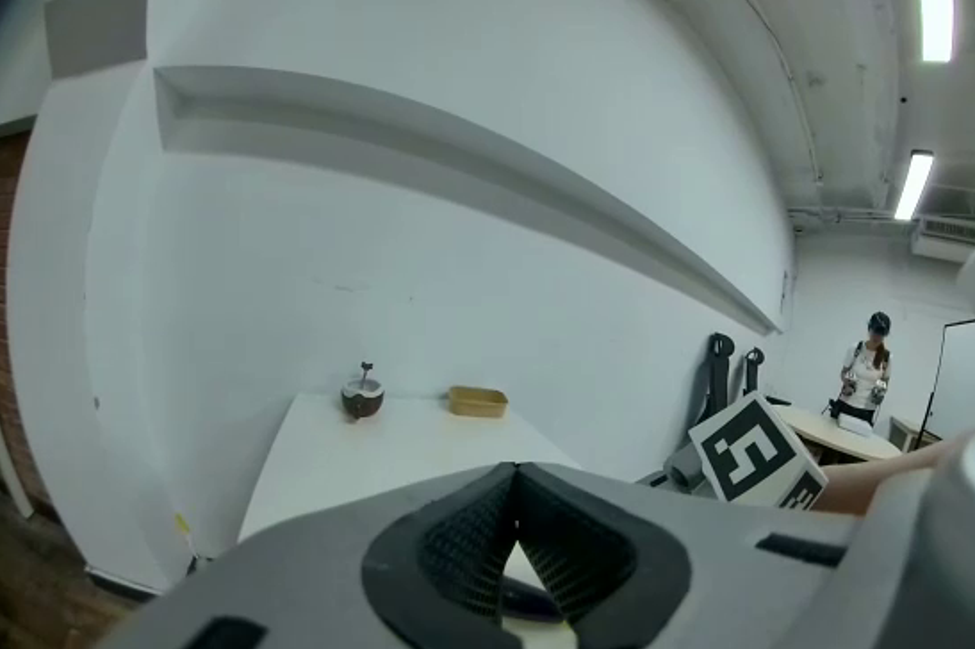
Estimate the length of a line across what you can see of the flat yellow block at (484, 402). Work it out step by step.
Real span ~ 17.3 cm
Edge pixels: (445, 399), (506, 405)
Span in pixels = sqrt((506 - 445)**2 + (405 - 399)**2) = 61 px
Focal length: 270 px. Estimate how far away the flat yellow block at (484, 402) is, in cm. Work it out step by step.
Distance from the camera = focal length * real span / span in pixels = 270 * 17.3 / 61 = 76.6 cm
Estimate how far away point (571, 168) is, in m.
0.744
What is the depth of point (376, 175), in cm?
62.4
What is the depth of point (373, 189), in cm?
62.7
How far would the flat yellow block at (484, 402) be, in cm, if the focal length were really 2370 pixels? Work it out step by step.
Distance from the camera = focal length * real span / span in pixels = 2370 * 17.3 / 61 = 672.1 cm
